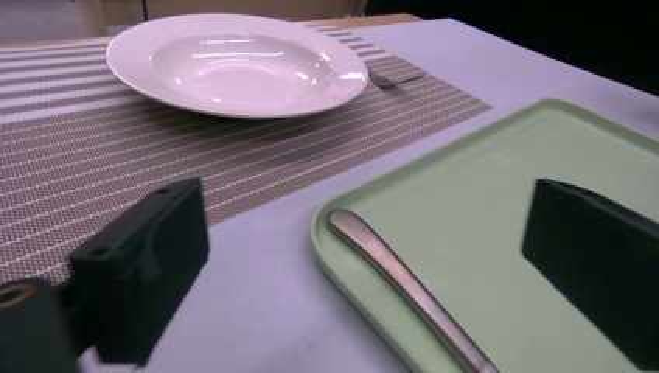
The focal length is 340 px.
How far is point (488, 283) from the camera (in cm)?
18.7
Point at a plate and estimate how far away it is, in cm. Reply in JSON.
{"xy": [229, 66], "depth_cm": 33.1}
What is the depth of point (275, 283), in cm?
16.9
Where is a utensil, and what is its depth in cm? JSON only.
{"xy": [348, 227], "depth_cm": 19.3}
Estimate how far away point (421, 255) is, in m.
0.194
